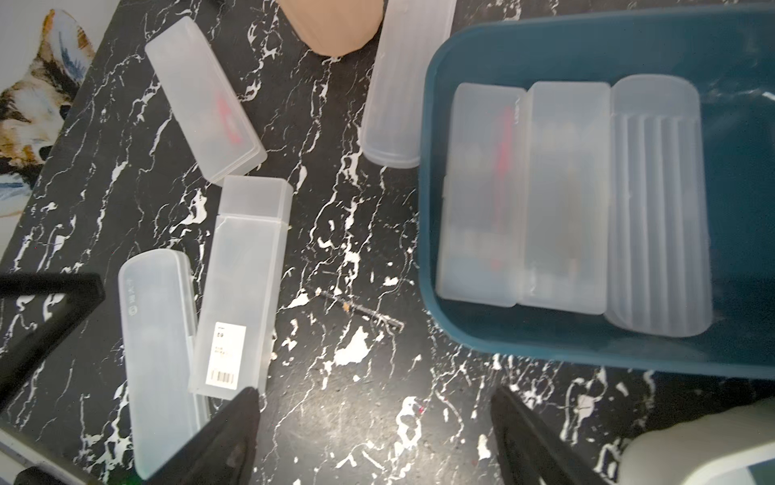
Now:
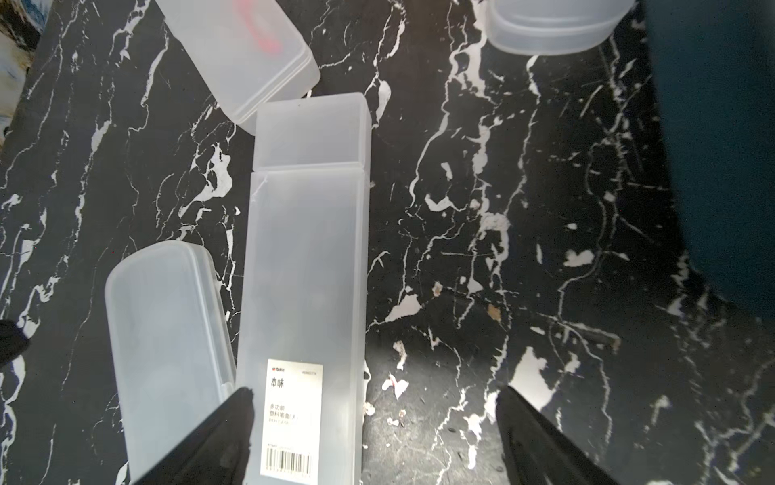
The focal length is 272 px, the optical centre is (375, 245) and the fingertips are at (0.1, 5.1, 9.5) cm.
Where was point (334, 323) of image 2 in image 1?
[257, 307]
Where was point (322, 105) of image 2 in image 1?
[261, 182]
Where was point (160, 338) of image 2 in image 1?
[152, 307]
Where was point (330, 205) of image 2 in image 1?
[261, 241]
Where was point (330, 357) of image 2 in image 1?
[252, 325]
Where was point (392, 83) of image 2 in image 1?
[308, 168]
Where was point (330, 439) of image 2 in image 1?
[245, 366]
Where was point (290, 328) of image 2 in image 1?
[231, 308]
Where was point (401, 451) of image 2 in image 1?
[288, 379]
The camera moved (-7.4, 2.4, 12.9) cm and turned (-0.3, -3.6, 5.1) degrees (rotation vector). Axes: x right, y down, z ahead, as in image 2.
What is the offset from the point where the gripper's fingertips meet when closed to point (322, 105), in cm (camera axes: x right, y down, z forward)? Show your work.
Same point in image 1: (261, 182)
Lens distortion: small
Without the rotation = (261, 182) rotated by (0.3, 3.6, -5.1) degrees = (275, 191)
Shift in y = 191 - 105 = 86 px
Pixels from centre = 191 - 245 = -54 px
Depth = (focal length × move down - pixels from centre × move ahead) / shift = (272 × 2.4 - (-54) × 12.9) / 86 = (652.8 - (-696.6)) / 86 = 1349.4 / 86 = 15.7 cm
Right of the camera ≈ -3.1 cm
Down from the camera ≈ -7.5 cm
Offset = (right, down, depth) - fingertips = (-3.1, -7.5, 15.7) - (0.1, 5.1, 9.5) = (-3.2, -12.6, 6.2) cm
Between the fingers? no
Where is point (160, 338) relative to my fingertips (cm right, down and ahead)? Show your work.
Same point in image 1: (152, 307)
Lens distortion: small
Without the rotation = (152, 307) rotated by (0.3, 3.6, -5.1) degrees = (185, 321)
Shift in x = 185 - 160 = 25 px
Pixels from centre = 185 - 375 = -190 px
Depth = (focal length × move right - pixels from centre × move ahead) / shift = (272 × (-7.4) - (-190) × 12.9) / 25 = (-2012.8 - (-2451)) / 25 = 438.2 / 25 = 17.5 cm
Right of the camera ≈ -13.8 cm
Down from the camera ≈ 5.6 cm
Offset = (right, down, depth) - fingertips = (-13.8, 5.6, 17.5) - (0.1, 5.1, 9.5) = (-13.9, 0.5, 8.0) cm
Between the fingers? no
